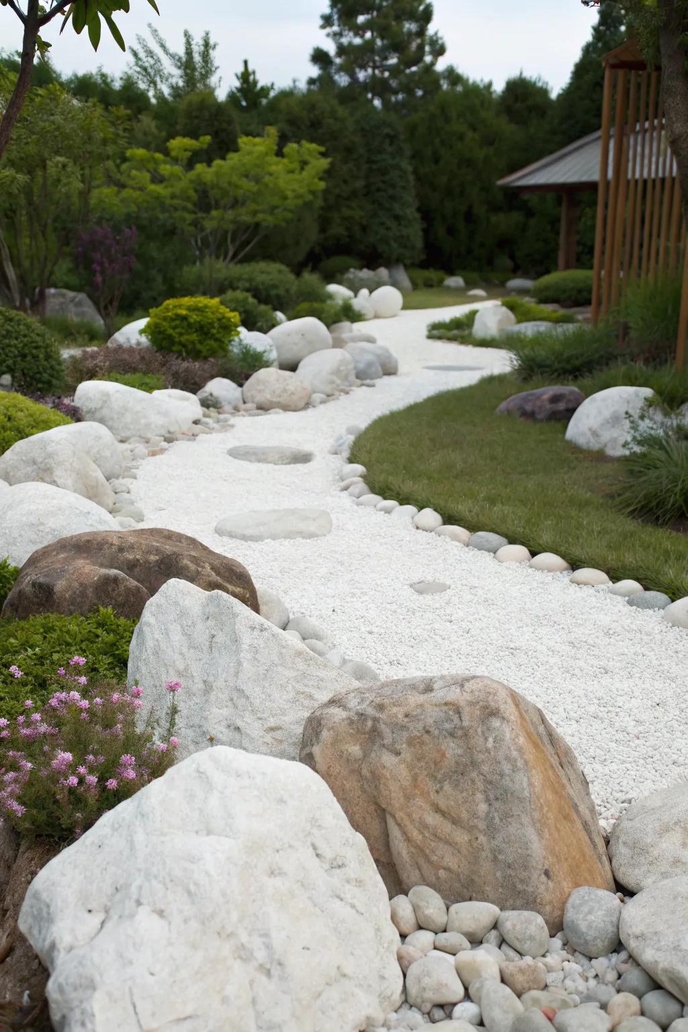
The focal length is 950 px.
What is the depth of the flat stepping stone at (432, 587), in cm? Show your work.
Edges: (409, 587), (449, 587)
Real size ~ 22.9 cm
Size in pixels = 449 - 409 = 40 px
Depth = focal length * real size / size in pixels = 950 * 22.9 / 40 = 543.9 cm
